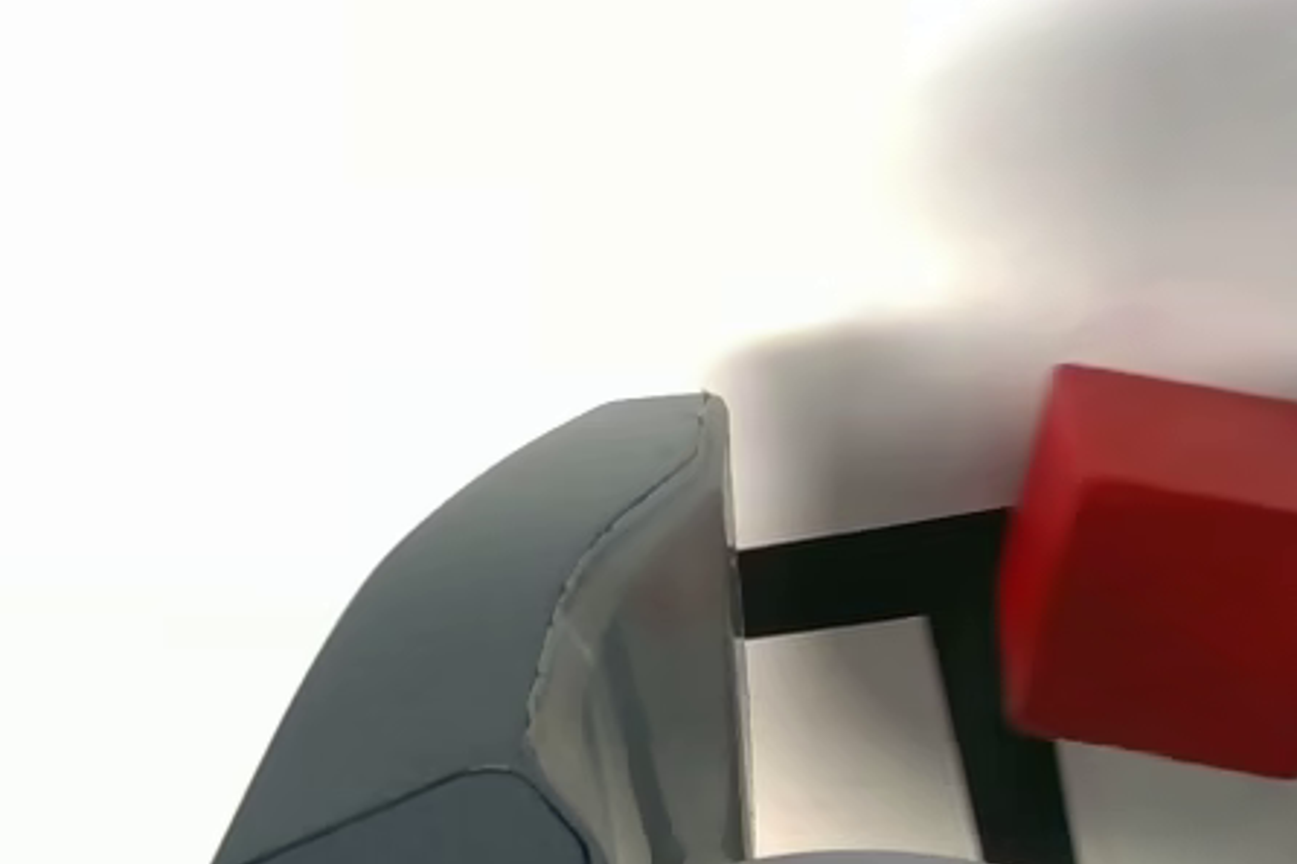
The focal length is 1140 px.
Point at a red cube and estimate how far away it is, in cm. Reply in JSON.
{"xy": [1202, 551], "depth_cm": 14.0}
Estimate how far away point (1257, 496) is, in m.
0.138
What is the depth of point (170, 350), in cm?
20.1
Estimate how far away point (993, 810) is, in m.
0.214
